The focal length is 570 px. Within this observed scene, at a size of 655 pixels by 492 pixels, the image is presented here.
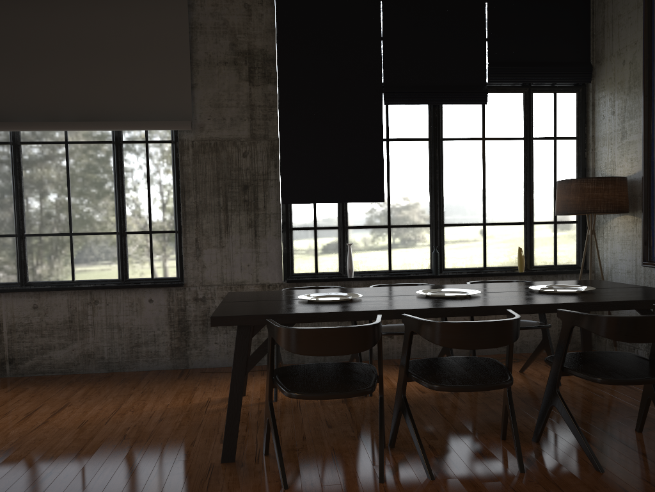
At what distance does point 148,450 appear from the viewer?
4118 mm

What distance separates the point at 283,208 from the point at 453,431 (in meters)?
3.40

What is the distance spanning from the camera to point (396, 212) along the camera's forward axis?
6.86 metres

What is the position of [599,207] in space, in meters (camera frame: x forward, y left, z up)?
(5.97, -2.86, 0.59)

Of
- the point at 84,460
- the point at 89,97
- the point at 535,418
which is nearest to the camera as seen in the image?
the point at 84,460

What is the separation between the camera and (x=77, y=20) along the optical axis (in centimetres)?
623

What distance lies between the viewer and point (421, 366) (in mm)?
3958

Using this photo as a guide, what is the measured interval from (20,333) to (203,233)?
2332mm

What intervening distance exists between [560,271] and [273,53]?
4302 mm

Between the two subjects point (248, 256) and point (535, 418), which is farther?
point (248, 256)

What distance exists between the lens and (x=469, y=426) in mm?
4431

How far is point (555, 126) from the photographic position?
698 cm

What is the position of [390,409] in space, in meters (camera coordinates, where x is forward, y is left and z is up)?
(4.91, -0.55, -1.26)

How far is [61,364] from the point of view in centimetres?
646

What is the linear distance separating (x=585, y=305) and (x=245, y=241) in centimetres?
382

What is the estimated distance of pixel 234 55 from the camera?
6472 millimetres

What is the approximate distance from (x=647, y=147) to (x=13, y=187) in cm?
686

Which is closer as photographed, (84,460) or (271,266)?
(84,460)

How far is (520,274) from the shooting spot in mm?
6890

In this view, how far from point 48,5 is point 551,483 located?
6.64m

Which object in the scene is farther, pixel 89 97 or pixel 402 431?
pixel 89 97

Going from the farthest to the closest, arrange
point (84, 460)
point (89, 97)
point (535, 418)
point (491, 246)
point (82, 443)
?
point (491, 246) > point (89, 97) > point (535, 418) > point (82, 443) > point (84, 460)

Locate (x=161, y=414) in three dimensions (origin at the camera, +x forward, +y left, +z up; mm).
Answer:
(4942, 1447, -1304)
